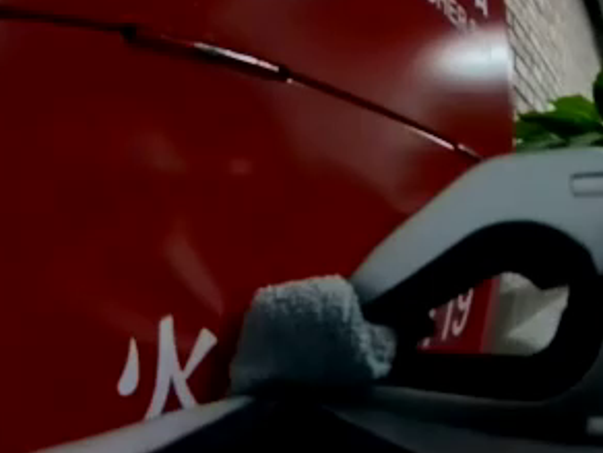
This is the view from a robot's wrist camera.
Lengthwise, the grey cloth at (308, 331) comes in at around 2 inches.
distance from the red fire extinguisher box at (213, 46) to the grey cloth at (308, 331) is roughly 3 inches
